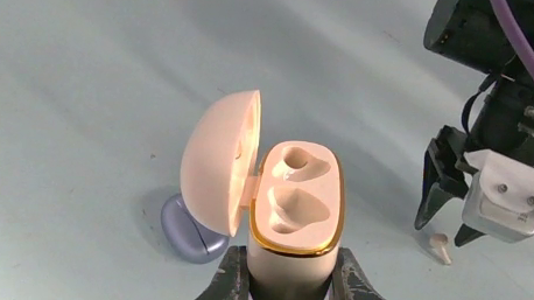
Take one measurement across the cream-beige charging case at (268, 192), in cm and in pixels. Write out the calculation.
Real span ~ 4.9 cm
Opposite edges: (208, 109), (329, 276)
Apparent span = sqrt((329 - 208)**2 + (276 - 109)**2) = 206 px
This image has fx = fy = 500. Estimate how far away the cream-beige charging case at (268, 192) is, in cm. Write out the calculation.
Distance = focal length * real span / apparent span = 500 * 4.9 / 206 = 11.9 cm
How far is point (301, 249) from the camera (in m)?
0.11
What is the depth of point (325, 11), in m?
0.61
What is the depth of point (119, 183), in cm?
43.5
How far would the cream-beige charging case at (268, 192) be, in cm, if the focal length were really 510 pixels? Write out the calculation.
Distance = focal length * real span / apparent span = 510 * 4.9 / 206 = 12.1 cm
